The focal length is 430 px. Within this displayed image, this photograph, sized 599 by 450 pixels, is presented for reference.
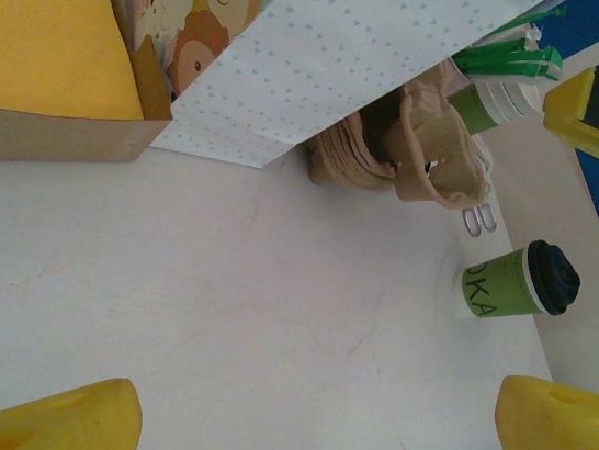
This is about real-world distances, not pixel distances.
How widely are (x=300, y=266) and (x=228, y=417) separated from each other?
0.454ft

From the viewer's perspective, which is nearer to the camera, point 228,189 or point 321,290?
point 228,189

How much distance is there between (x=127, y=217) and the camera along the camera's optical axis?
0.283m

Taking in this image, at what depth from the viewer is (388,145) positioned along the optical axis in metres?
0.364

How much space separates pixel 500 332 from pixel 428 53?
481mm

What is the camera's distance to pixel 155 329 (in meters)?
0.271

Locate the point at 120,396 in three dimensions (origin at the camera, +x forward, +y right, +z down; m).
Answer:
(0.086, -0.036, 0.035)

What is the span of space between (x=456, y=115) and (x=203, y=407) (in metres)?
0.319

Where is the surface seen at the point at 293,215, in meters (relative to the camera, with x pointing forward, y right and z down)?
(0.388, -0.005, -0.008)

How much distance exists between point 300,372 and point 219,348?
0.076 meters

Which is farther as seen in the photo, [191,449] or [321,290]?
[321,290]

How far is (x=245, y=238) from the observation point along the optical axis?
0.343 metres

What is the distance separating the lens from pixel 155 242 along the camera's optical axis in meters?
0.291

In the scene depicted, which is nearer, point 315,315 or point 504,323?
point 315,315

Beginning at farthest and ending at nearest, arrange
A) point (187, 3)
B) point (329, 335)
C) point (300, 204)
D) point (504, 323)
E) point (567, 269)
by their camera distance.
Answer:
point (504, 323), point (567, 269), point (300, 204), point (329, 335), point (187, 3)

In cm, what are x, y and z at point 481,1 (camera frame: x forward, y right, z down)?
(21.8, 9.2, -11.3)

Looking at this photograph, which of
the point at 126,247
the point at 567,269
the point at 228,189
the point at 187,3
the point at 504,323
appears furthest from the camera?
the point at 504,323

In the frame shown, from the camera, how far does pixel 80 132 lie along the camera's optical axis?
233mm

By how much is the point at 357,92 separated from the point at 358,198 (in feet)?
0.630

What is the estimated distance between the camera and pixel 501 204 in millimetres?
814

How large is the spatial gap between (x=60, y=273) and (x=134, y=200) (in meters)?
0.068

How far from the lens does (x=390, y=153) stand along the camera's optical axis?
0.366 m

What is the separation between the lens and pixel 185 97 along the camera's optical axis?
26.3cm
